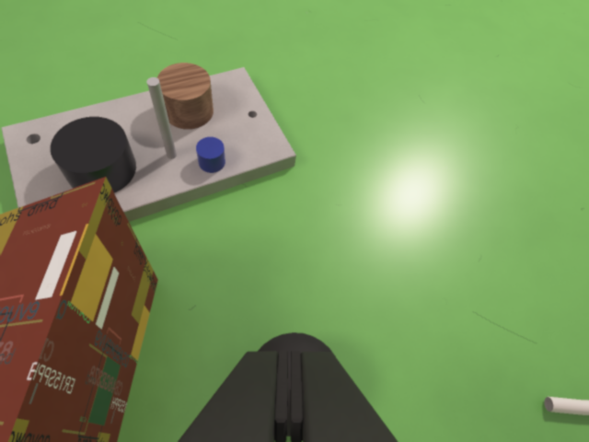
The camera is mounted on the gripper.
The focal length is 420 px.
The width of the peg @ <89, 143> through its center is 37 mm.
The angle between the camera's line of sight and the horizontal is 60°.
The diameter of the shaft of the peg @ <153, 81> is 6 mm.
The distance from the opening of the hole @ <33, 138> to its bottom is 6 mm.
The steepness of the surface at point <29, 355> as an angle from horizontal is 35°.
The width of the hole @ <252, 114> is 6 mm.
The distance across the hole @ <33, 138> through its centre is 8 mm.
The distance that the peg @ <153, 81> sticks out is 55 mm.
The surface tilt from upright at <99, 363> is 0°.
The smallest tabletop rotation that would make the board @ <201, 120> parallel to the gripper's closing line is 26°.
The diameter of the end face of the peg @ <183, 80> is 30 mm.
